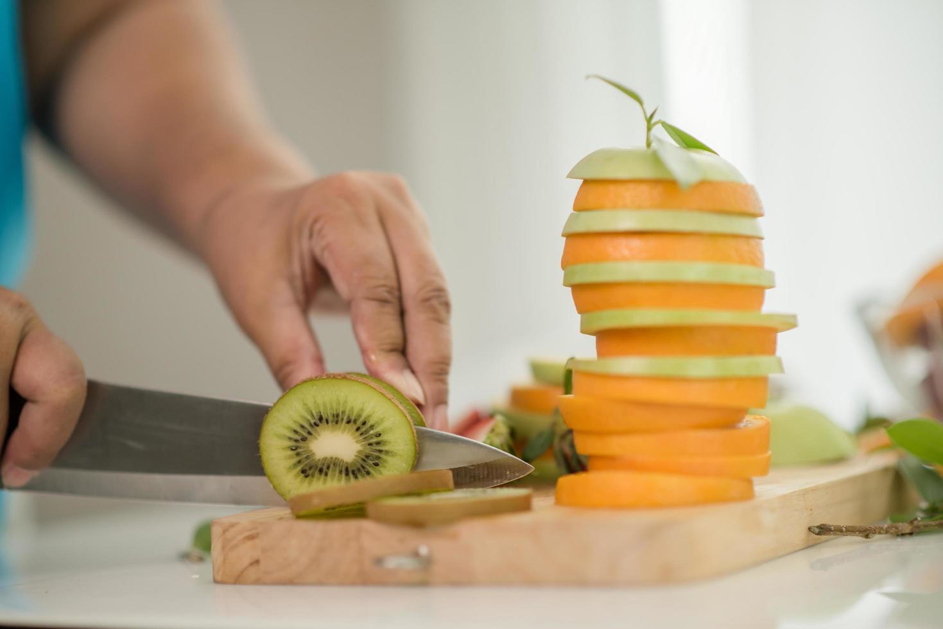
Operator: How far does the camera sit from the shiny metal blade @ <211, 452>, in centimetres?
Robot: 55.6
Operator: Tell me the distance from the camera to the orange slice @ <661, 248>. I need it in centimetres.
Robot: 47.3
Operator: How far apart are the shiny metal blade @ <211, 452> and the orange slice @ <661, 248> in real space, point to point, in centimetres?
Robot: 20.1
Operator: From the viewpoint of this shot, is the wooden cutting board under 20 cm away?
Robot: Nope
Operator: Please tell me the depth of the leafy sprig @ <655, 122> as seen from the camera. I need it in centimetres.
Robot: 48.9
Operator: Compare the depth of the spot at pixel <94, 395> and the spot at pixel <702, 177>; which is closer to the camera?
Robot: spot at pixel <702, 177>
